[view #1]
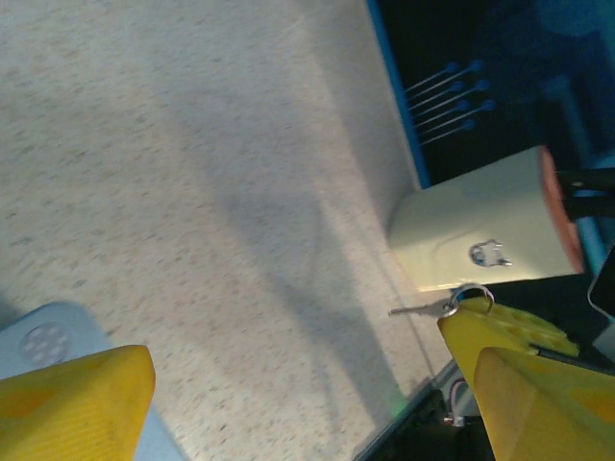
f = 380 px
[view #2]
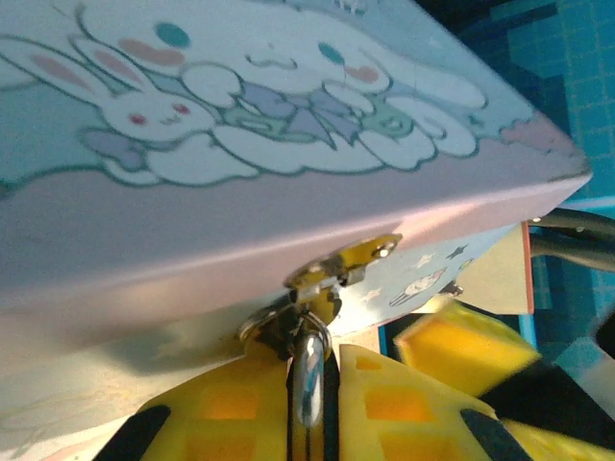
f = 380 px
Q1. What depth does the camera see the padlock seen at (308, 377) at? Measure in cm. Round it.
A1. 6 centimetres.

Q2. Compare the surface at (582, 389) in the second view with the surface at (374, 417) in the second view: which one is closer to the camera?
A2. The surface at (374, 417) in the second view.

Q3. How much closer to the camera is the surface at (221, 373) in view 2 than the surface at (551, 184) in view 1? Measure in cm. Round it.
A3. 35 centimetres.

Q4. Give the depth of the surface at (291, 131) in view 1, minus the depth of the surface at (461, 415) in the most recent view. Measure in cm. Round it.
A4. 37 centimetres.

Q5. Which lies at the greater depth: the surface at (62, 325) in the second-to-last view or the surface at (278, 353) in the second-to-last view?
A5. The surface at (278, 353) in the second-to-last view.

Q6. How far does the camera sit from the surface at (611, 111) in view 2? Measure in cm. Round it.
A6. 51 centimetres.

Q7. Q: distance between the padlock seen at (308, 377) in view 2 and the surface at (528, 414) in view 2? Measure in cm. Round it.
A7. 15 centimetres.

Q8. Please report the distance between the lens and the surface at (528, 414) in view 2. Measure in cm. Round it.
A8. 16 centimetres.

